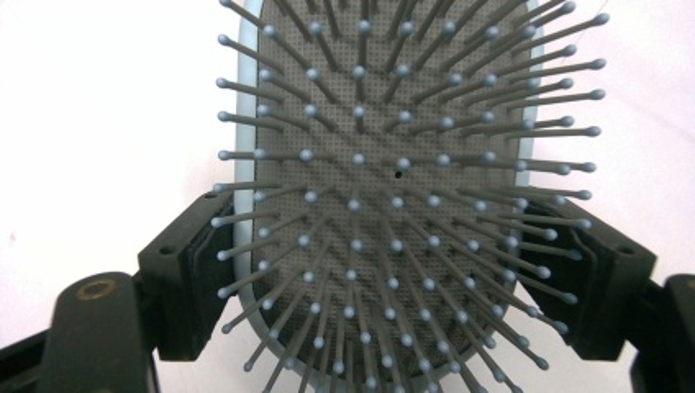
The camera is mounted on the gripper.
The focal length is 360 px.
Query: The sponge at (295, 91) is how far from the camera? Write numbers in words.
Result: not in the image
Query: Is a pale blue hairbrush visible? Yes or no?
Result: yes
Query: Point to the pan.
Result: not in frame
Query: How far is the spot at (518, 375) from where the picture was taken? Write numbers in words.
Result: sixteen centimetres
